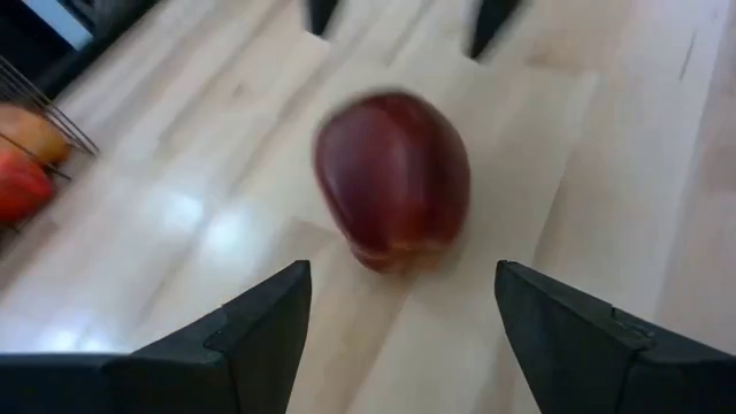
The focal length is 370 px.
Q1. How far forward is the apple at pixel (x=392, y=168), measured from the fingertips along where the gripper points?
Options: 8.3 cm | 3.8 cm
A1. 3.8 cm

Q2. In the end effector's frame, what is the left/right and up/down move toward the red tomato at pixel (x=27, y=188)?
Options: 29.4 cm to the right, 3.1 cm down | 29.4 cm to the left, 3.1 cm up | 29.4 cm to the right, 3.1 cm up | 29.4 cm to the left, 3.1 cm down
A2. 29.4 cm to the left, 3.1 cm down

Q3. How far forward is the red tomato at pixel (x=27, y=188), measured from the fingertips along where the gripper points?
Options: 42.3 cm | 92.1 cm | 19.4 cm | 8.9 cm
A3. 19.4 cm

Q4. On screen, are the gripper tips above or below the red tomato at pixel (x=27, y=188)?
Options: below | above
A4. below

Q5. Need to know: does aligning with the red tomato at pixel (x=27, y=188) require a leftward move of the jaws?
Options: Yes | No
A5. Yes

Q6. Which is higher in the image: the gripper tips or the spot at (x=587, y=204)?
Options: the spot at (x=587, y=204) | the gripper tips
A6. the spot at (x=587, y=204)

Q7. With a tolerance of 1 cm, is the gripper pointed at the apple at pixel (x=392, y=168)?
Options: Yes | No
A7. No

